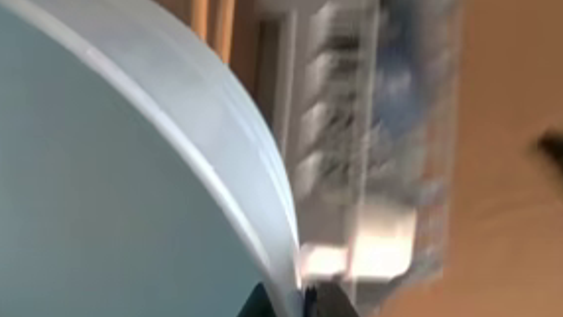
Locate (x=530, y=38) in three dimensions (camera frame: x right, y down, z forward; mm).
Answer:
(414, -200, 1041)

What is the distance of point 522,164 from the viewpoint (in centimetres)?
104.6

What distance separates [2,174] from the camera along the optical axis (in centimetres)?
12.9

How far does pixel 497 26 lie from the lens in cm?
106.0

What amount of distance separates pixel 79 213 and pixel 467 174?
1.013m

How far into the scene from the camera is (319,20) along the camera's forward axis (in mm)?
506

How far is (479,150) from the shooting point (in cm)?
107.2

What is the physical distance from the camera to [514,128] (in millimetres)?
1050

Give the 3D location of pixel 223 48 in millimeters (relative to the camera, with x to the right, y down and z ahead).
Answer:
(-43, -83, 472)

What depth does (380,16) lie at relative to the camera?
603 mm

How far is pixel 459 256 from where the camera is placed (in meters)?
1.084

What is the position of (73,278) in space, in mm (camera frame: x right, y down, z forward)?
(-44, 25, 139)

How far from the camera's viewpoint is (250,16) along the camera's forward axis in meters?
0.509

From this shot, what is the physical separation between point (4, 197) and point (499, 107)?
1023 mm

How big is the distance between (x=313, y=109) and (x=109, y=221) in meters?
0.389

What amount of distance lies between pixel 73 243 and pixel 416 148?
713 millimetres
